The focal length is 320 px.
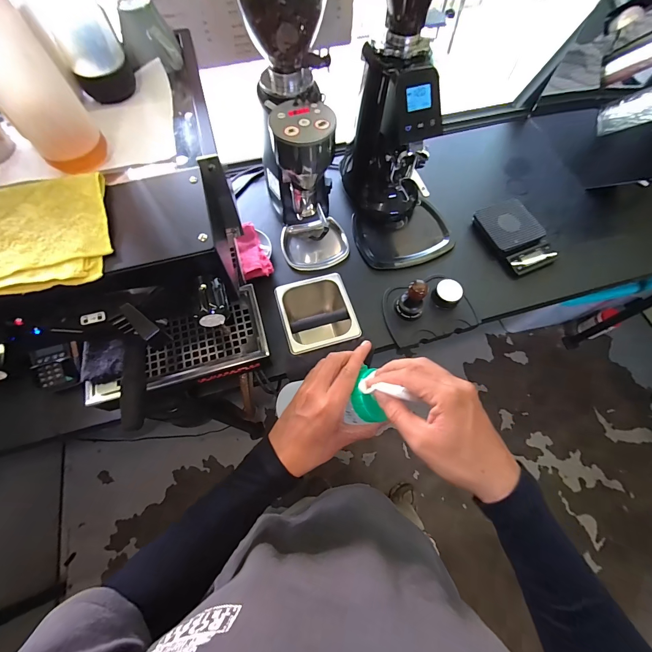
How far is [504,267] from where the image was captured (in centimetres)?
80.2

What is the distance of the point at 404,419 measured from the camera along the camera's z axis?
30.1 centimetres

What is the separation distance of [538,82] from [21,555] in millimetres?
2679

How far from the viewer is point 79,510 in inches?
52.49

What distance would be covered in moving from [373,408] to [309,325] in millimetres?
400

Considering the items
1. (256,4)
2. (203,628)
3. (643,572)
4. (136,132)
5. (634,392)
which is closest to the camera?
(203,628)

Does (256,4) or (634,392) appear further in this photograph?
(634,392)

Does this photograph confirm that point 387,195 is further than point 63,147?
Yes

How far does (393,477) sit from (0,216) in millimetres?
1487

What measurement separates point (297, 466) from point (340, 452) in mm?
1185

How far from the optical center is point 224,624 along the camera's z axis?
0.204 meters

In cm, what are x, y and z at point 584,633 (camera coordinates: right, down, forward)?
(20.3, 24.2, 25.1)

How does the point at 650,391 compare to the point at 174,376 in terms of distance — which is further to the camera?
the point at 650,391

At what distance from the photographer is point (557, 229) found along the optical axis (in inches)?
33.10

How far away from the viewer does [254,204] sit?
87.0 centimetres

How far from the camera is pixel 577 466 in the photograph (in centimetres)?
144.4

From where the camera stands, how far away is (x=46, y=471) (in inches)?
59.00

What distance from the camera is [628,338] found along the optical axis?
1.626 m

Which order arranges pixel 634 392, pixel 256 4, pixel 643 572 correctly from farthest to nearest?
pixel 634 392
pixel 643 572
pixel 256 4

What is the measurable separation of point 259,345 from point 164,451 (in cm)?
114.7

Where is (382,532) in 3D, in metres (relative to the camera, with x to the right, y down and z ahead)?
(0.070, 0.256, 0.395)

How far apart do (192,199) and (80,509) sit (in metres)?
1.585

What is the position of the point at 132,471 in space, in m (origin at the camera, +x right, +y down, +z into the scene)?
(-0.855, 0.644, 1.409)
